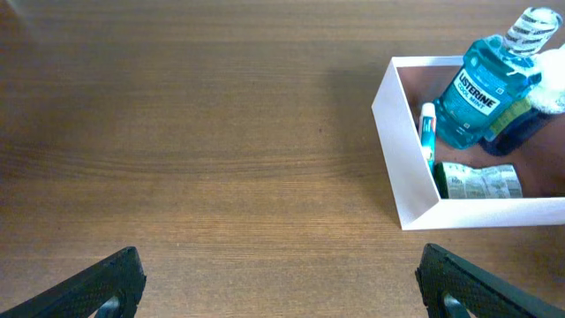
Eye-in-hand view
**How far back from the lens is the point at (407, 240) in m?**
0.329m.

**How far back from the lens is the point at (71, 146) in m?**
0.391m.

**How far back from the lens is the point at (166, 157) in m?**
0.383m.

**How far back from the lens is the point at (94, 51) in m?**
0.489m.

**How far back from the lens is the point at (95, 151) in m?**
0.387m.

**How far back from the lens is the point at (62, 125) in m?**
0.409m.

